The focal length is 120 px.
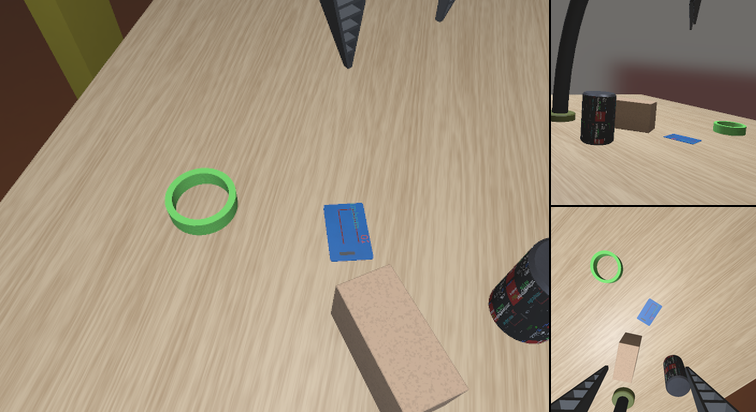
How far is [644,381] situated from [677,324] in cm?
26.8

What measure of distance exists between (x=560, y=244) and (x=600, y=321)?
274mm

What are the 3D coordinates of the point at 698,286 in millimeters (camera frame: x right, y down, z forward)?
(148, -77, 388)

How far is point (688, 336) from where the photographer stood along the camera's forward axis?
0.425 metres

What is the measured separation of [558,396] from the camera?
485 millimetres

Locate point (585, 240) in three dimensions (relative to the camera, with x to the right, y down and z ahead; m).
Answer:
(-0.212, -0.216, 0.364)

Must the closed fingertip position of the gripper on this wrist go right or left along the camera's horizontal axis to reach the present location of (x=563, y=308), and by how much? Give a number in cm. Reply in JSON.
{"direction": "left", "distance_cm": 30.8}

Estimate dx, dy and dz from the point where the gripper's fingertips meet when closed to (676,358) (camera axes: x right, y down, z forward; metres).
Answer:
(0.091, 0.105, 0.278)

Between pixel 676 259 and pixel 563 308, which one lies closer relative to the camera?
pixel 676 259

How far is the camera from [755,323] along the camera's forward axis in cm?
41.1

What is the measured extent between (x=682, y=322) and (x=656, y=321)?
0.090 metres

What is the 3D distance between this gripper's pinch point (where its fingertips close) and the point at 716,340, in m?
0.376

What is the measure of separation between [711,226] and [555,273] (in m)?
0.517

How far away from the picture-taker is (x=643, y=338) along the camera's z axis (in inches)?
16.86

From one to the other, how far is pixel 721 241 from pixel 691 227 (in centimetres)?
10.3

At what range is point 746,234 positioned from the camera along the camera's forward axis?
355mm

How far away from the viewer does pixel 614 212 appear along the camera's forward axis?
348 mm

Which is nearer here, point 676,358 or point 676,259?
point 676,259

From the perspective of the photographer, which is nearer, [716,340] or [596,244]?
[596,244]

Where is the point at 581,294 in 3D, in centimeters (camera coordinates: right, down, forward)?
(-24.7, -5.1, 39.9)

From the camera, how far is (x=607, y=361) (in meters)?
0.450

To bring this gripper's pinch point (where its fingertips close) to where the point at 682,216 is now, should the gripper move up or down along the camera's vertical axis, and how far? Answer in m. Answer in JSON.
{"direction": "up", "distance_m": 0.347}

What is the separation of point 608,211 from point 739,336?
595 mm

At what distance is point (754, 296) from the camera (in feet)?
1.287

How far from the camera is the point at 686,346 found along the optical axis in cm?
43.3
